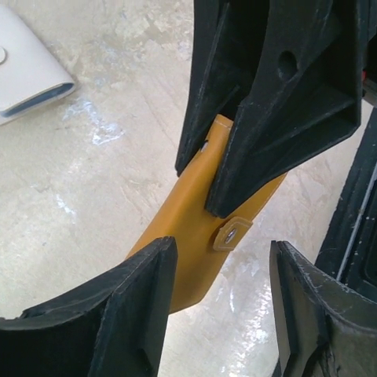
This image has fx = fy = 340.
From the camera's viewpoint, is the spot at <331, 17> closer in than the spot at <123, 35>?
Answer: Yes
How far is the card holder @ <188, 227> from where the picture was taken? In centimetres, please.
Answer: I'd estimate 15.9 cm.
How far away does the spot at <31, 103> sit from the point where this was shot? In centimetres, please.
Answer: Roughly 33.3 cm.
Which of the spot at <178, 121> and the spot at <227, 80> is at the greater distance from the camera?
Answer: I think the spot at <178, 121>.
